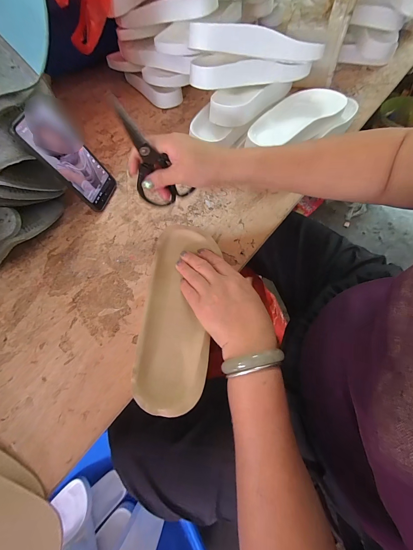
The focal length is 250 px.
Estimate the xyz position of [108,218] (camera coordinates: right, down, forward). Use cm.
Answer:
(-17.5, -10.1, 42.8)

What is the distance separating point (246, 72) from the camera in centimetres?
42.7

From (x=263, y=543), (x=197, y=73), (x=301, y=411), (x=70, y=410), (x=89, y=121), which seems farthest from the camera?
(x=89, y=121)

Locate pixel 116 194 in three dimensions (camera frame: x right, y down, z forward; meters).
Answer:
(-0.171, -0.154, 0.454)

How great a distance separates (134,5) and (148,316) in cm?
60.6

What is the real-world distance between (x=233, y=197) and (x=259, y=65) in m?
0.23

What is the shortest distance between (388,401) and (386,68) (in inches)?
31.76

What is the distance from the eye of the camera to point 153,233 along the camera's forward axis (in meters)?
0.41

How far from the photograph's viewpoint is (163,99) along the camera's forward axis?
1.824 feet

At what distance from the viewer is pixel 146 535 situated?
0.63 meters

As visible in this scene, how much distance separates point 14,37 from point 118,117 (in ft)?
0.89

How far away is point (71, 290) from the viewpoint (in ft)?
1.21

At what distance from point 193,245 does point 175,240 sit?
29mm

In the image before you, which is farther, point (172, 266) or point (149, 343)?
point (172, 266)

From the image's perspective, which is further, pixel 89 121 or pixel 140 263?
pixel 89 121

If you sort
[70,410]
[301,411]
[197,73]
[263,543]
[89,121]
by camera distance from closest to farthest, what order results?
[263,543] < [70,410] < [301,411] < [197,73] < [89,121]

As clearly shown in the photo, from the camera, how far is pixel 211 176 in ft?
1.01

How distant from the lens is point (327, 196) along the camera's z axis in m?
0.35

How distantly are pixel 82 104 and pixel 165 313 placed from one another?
1.977 ft

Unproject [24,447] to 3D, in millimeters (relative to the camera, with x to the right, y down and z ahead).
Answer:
(-207, 195, 282)

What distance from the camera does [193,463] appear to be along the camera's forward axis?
385 mm

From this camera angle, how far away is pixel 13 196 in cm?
36.1

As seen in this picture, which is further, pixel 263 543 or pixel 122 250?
pixel 122 250
